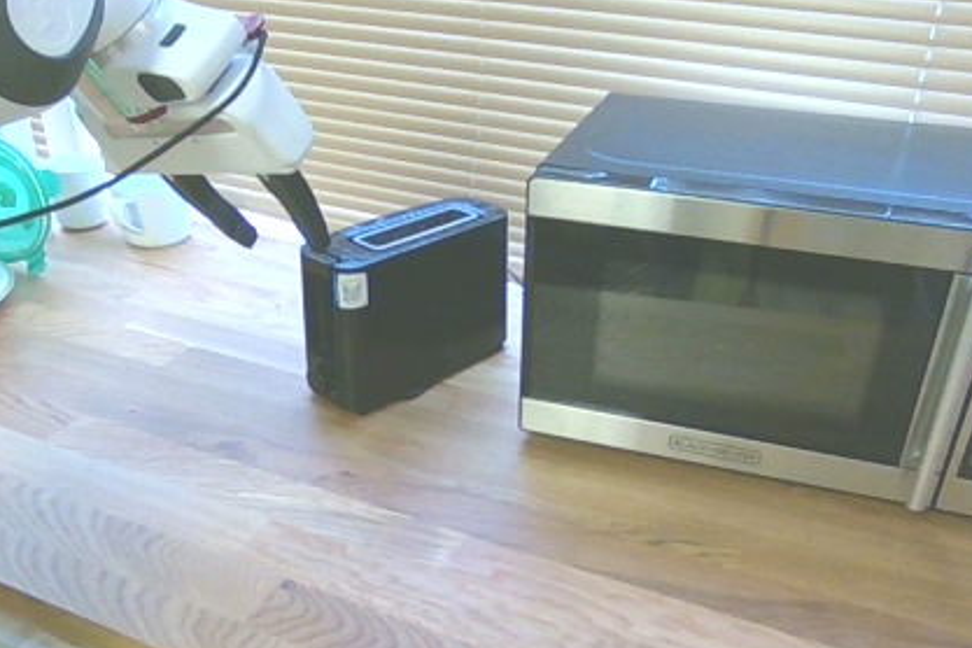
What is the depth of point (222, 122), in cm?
62.3
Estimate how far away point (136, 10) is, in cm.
57.7
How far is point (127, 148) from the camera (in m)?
0.702
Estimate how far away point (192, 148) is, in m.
0.662
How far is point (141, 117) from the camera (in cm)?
63.1
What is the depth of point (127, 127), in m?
0.681
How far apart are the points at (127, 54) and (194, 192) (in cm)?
16.1
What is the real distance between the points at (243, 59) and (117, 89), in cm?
8.3
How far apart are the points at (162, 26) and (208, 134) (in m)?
0.076
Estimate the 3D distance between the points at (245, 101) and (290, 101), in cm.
3.5
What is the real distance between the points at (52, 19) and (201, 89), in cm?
9.9
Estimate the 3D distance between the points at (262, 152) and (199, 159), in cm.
7.1
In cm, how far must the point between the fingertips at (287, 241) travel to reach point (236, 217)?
4.8
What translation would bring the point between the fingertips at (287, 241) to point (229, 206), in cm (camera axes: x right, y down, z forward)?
-4.7, -2.8, -0.3
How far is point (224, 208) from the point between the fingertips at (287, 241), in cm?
5.7
